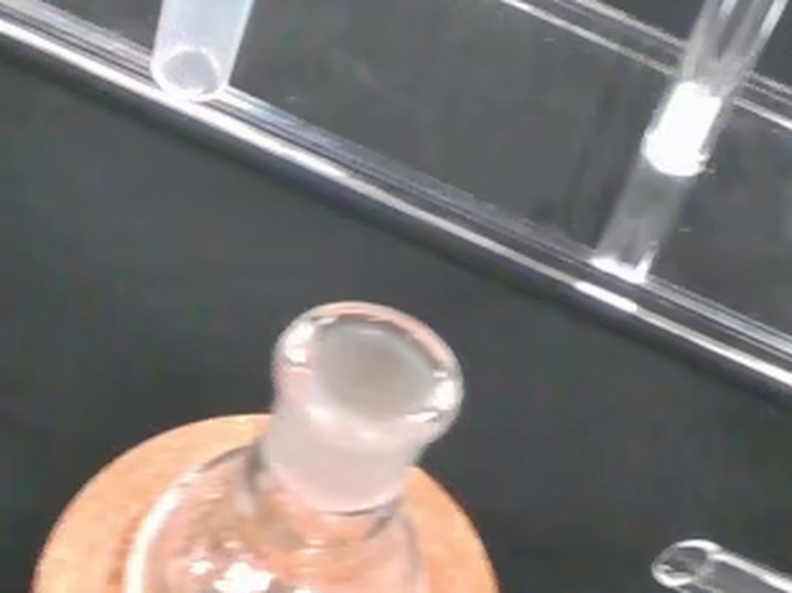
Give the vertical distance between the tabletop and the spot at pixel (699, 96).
approx. 3.0 centimeters
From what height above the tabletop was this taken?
approx. 26.0 centimeters
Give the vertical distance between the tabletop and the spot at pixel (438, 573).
approx. 3.1 centimeters
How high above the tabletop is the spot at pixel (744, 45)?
approx. 4.8 centimeters
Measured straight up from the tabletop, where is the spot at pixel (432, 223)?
approx. 0.0 centimeters
